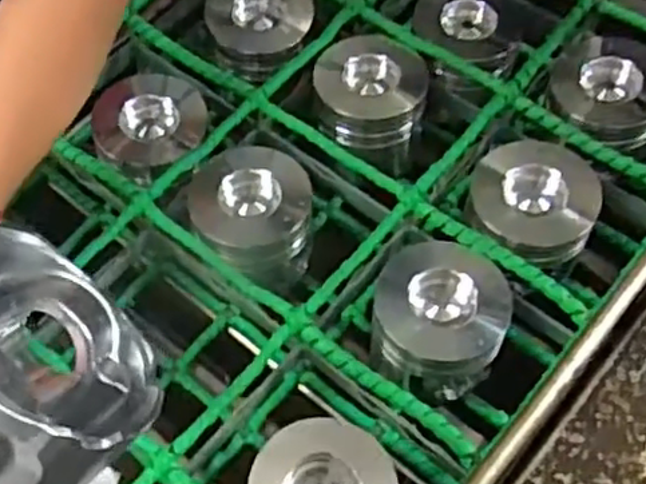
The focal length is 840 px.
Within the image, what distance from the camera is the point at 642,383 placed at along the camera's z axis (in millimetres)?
627

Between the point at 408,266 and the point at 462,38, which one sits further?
the point at 462,38

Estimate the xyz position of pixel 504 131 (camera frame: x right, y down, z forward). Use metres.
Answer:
(0.151, -0.092, 0.707)

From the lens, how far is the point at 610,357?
2.085 feet

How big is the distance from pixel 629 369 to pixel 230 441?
0.302m

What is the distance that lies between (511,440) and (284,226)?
12.08 inches

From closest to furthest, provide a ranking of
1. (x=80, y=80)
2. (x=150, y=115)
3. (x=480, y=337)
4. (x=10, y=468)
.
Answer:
(x=10, y=468) → (x=80, y=80) → (x=480, y=337) → (x=150, y=115)

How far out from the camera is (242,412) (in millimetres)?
610

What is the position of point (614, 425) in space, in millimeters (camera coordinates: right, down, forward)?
(208, 132, 608)

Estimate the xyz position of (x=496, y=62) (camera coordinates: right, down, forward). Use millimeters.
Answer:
(148, -153, 726)

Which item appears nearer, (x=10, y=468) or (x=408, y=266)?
(x=10, y=468)

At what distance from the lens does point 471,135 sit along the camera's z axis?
661 mm

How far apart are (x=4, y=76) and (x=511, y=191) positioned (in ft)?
1.225

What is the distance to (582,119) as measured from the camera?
27.98 inches

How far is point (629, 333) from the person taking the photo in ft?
2.125

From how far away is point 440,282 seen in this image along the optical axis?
0.597 m

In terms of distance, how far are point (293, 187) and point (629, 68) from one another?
0.956 feet

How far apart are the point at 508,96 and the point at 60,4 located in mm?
348

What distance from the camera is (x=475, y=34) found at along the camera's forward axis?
73.8cm

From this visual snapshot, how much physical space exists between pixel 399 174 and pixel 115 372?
468 mm

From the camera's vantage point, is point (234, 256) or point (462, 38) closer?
point (234, 256)

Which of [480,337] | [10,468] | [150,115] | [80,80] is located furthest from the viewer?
[150,115]

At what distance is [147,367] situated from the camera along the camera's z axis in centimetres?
31.2
